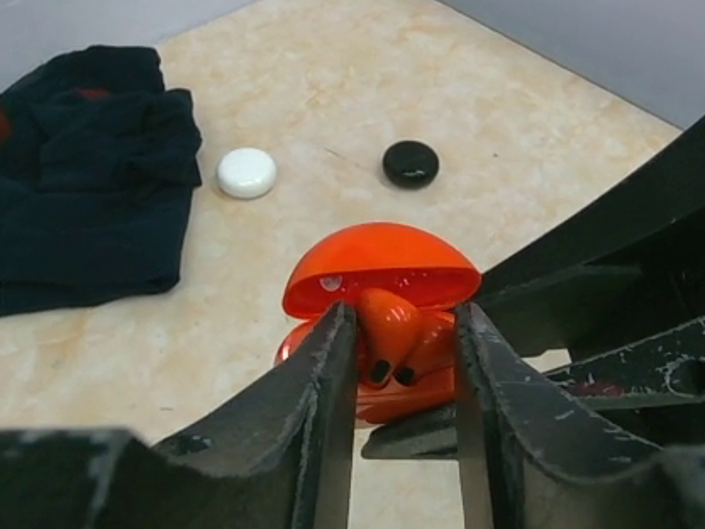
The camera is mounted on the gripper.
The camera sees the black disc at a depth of 0.563 m.
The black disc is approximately 0.046 m in width.
